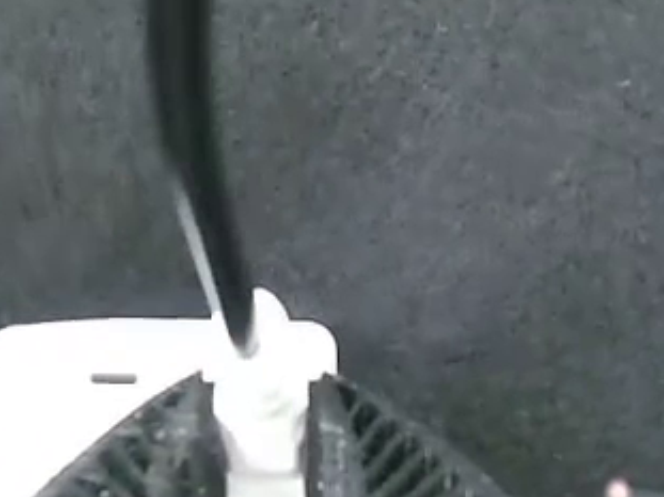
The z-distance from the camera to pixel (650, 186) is 15 centimetres.
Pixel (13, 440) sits 14 centimetres from the camera.
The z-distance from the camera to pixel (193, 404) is 12 centimetres.
